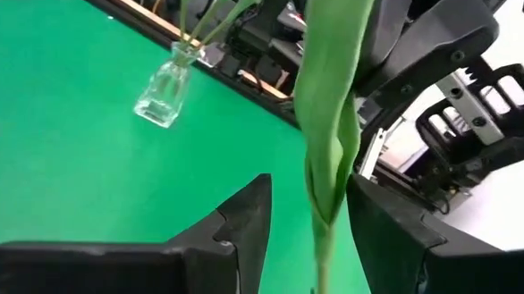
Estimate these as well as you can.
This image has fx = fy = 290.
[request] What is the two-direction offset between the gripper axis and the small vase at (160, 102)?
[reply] left by 174 mm, down by 38 mm
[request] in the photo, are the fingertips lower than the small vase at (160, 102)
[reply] yes
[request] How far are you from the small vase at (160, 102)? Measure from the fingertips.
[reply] around 348 mm
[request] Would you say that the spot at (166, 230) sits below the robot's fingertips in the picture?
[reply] yes
